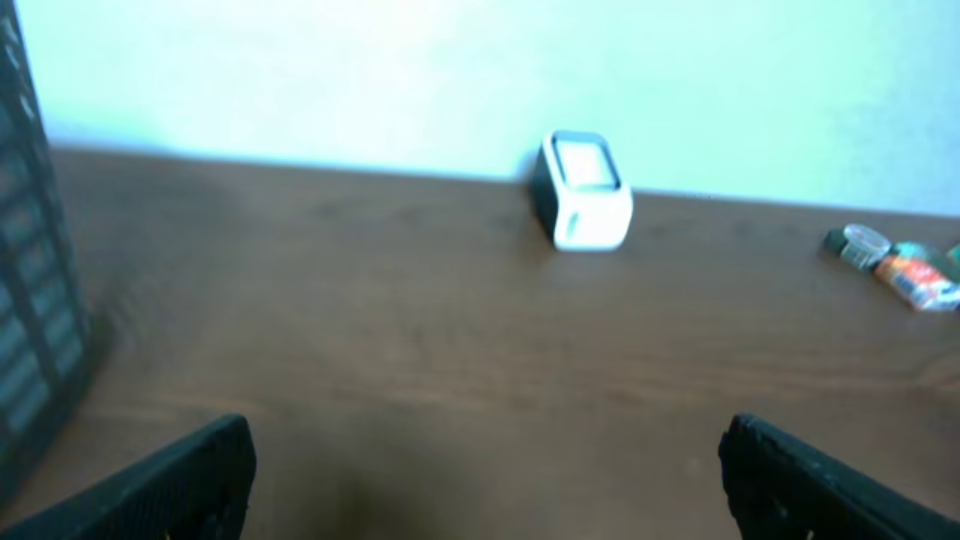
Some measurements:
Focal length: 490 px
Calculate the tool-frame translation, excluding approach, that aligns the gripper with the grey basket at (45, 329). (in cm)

22.9 centimeters left, then 6.6 centimeters down

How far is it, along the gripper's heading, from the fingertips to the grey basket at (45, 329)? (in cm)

14.2 centimeters

